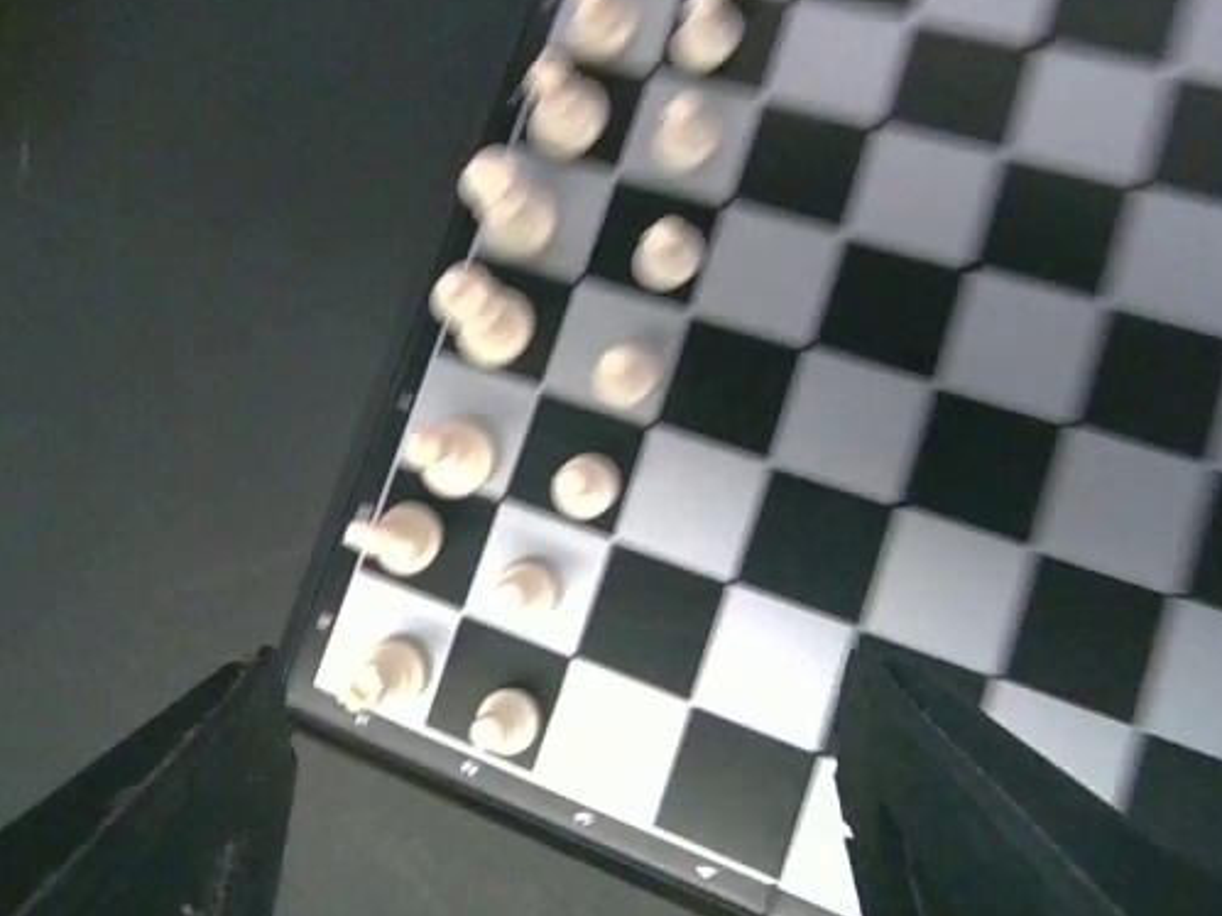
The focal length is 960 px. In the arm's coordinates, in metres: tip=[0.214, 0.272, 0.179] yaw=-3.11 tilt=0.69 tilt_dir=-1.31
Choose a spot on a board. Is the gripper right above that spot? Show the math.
Board: pixel (990, 410)
Spot straight below the gripper: (672, 637)
Offset right in the image ≈ 0.079 m
Offset up in the image ≈ 0.055 m
Image right, in the arm's axes = (cos(yaw), sin(yaw)) = (cos(-3.11), sin(-3.11)) = (-1.000, -0.032)
Image up, in the arm's axes = (-sin(yaw), cos(yaw)) = (0.032, -1.000)
Move = offset right × image right + offset up × image up = 0.079 × (-1.000, -0.032) + 0.055 × (0.032, -1.000) = (-0.077, -0.058) m
Target = tip + move = (0.214, 0.272) + (-0.077, -0.058) = (0.137, 0.214) m
Length of the move = √((-0.077)² + (-0.058)²) = 0.096 m
Lined up (within 0.02 m)? 0.096 ≥ 0.02, so no
